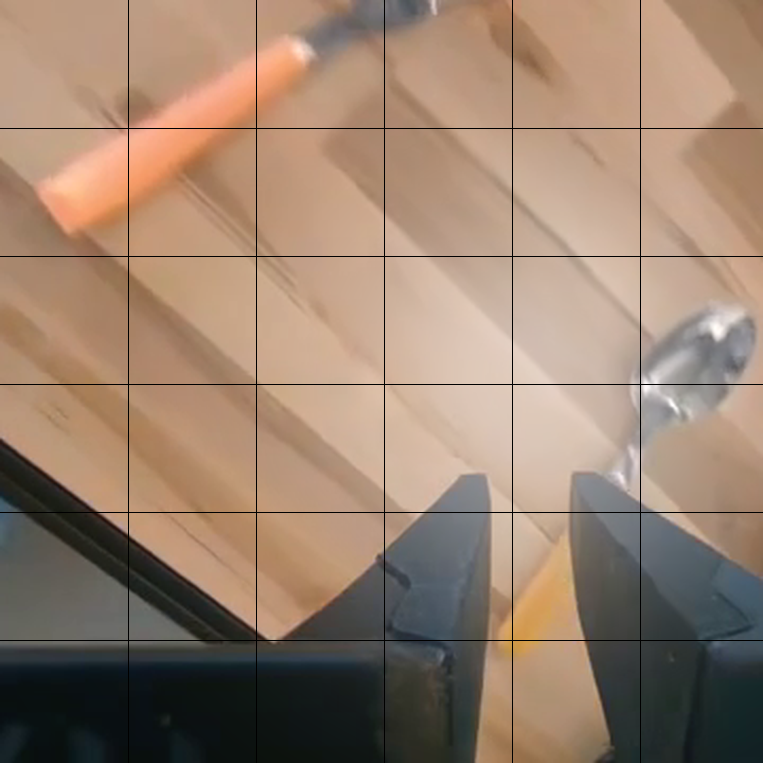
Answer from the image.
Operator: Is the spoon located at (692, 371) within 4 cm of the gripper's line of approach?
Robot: No
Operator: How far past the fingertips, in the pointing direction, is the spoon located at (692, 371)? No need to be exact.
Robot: About 18 cm
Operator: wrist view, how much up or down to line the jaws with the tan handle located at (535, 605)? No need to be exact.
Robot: Down by 16 cm
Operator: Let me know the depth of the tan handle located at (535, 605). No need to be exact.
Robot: About 33 cm
